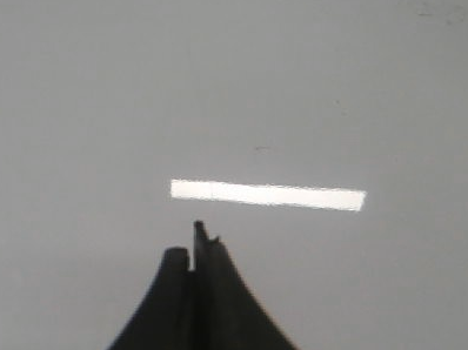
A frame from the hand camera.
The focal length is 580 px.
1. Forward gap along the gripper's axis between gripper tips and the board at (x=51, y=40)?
0.260 meters
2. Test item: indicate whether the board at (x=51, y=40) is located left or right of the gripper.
left
